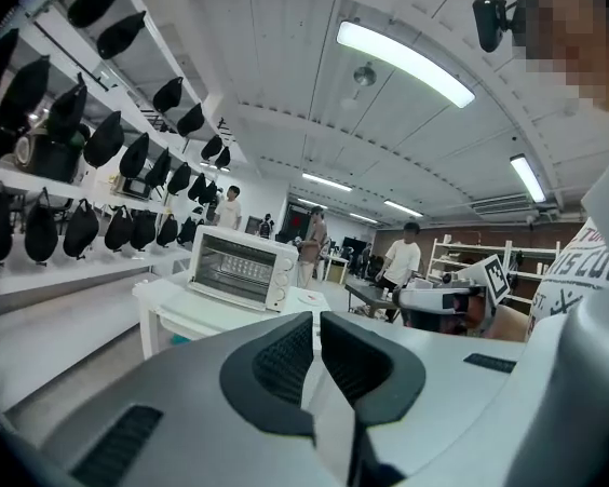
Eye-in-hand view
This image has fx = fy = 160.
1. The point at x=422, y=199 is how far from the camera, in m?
3.46
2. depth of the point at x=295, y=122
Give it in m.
2.15
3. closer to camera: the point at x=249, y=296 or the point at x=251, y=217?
point at x=249, y=296
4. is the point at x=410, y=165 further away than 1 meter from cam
Yes.
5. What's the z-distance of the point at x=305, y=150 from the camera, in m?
3.13
